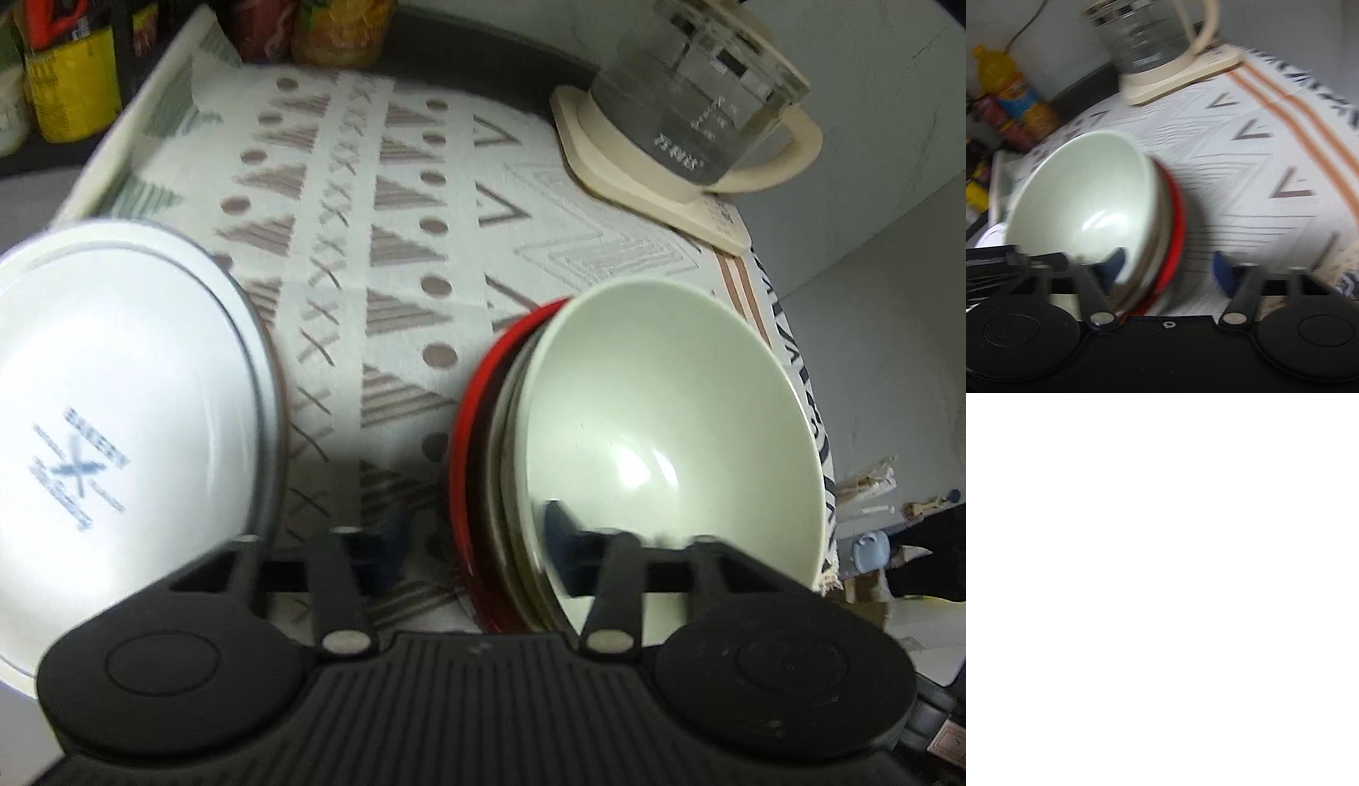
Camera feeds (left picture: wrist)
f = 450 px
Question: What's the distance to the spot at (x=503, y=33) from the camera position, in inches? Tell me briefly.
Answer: The depth of the spot at (x=503, y=33) is 13.0 inches.

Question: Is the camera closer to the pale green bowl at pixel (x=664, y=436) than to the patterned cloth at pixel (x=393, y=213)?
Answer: yes

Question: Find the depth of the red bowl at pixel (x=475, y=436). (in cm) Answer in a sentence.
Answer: From where the picture was taken, the red bowl at pixel (x=475, y=436) is about 12.7 centimeters away.

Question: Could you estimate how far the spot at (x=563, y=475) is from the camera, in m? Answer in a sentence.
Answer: Looking through the camera, the spot at (x=563, y=475) is about 0.189 meters away.

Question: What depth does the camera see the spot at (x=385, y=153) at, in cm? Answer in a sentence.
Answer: The distance between the lens and the spot at (x=385, y=153) is 26.5 centimeters.

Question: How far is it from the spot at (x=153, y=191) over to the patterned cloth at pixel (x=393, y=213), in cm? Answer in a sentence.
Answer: Taking depth into account, the spot at (x=153, y=191) and the patterned cloth at pixel (x=393, y=213) are 15.3 centimeters apart.

